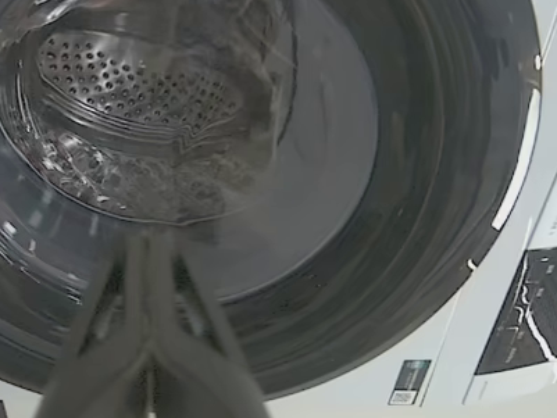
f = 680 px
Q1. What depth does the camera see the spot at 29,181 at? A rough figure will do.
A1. Maybe 52cm.

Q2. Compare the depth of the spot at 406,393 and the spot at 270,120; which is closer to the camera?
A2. The spot at 270,120, I think.

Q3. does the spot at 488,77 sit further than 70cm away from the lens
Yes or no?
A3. No.

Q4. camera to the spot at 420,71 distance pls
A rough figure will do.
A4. Close to 45cm.

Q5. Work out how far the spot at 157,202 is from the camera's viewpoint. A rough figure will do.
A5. The spot at 157,202 sits about 55cm away.

